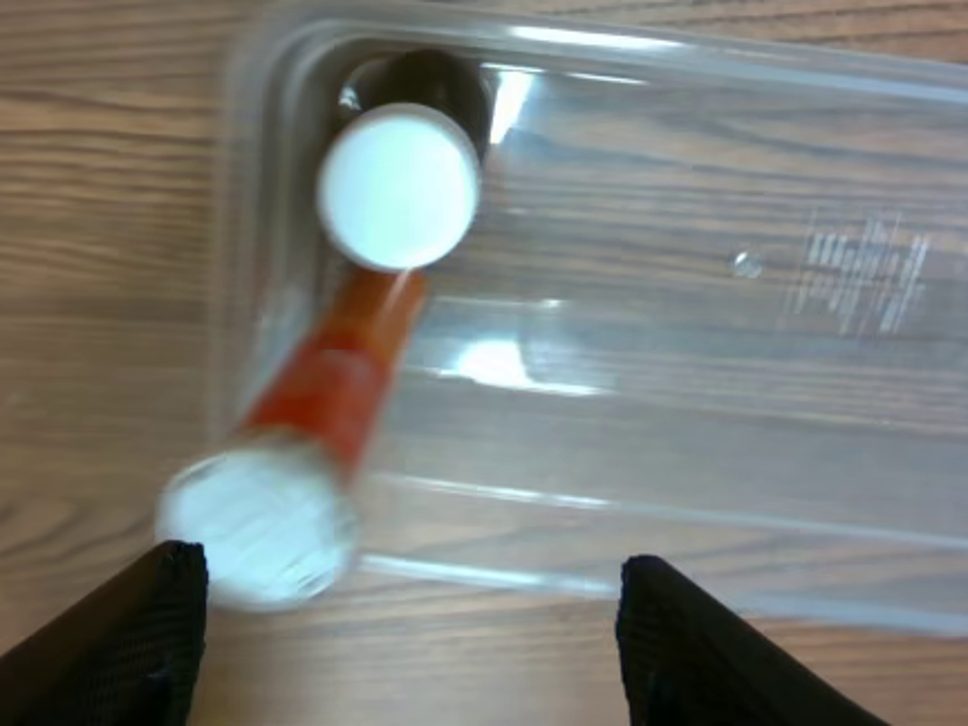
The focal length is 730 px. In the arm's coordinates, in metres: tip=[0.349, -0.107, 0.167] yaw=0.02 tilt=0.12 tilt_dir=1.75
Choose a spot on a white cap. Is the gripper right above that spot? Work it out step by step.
White cap: pixel (397, 184)
Spot straight below the gripper: (416, 260)
Offset right in the picture ≈ -0.002 m
Offset up in the picture ≈ 0.043 m
Picture right, in the arm's axes = (cos(yaw), sin(yaw)) = (cos(0.02), sin(0.02)) = (1.000, 0.020)
Picture up, in the arm's axes = (-sin(yaw), cos(yaw)) = (-0.020, 1.000)
Move = offset right · picture right + offset up · picture up = -0.002 · (1.000, 0.020) + 0.043 · (-0.020, 1.000) = (-0.003, 0.043) m
New position = tip + move = (0.349, -0.107) + (-0.003, 0.043) = (0.346, -0.064) m
Length of the move = √((-0.003)² + 0.043²) = 0.043 m
Lined up (within 0.02 m)? 0.043 ≥ 0.02, so no
